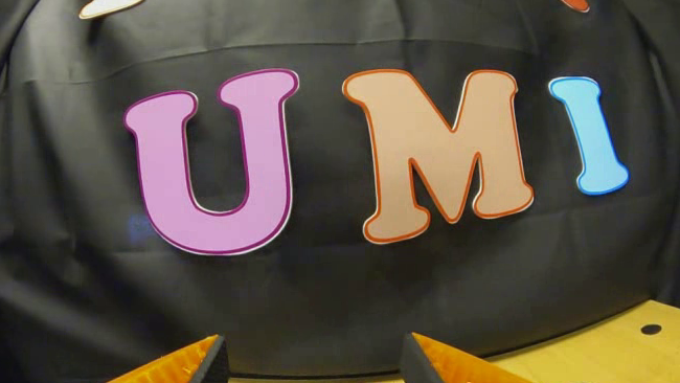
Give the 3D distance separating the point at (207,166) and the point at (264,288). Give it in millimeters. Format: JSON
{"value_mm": 245}

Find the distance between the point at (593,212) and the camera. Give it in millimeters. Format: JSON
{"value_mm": 538}

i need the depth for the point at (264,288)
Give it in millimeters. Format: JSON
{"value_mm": 520}

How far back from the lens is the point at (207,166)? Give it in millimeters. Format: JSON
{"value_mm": 512}

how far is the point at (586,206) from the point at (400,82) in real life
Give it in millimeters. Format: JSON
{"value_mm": 461}

